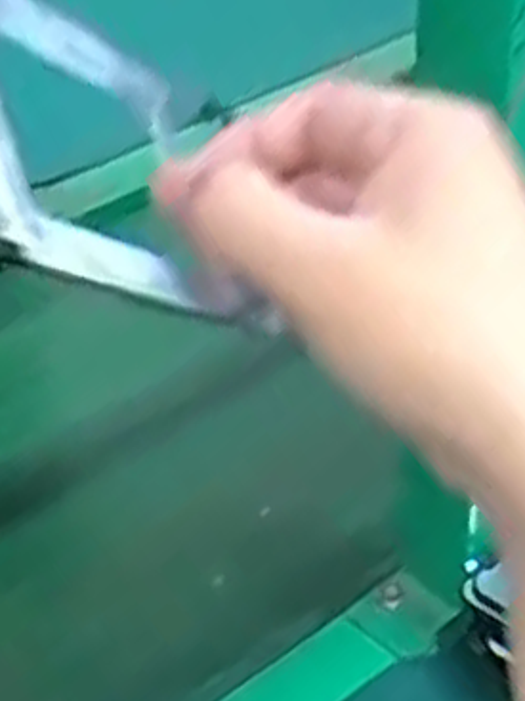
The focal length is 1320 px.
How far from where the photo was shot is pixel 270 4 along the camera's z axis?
792mm

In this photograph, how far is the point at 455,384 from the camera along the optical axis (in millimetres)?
305

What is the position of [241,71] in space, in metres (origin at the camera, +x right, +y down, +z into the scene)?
(-0.012, -0.166, 0.824)

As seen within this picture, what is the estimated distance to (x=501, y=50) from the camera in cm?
41.3

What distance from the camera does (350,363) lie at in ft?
1.03

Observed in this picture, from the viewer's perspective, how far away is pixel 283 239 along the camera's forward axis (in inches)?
12.51

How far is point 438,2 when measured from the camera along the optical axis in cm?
42.5

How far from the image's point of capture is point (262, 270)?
321 mm

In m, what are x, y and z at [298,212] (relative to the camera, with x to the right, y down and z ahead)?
(0.009, -0.032, 0.319)

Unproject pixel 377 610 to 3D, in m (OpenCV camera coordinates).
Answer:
(0.050, 0.113, 0.563)

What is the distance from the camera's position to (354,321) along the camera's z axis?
311 mm

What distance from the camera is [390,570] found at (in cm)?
57.5

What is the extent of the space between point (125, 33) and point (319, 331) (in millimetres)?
564
